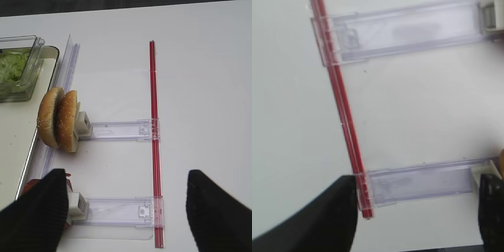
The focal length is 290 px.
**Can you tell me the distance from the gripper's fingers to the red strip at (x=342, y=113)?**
approx. 16.1 centimetres

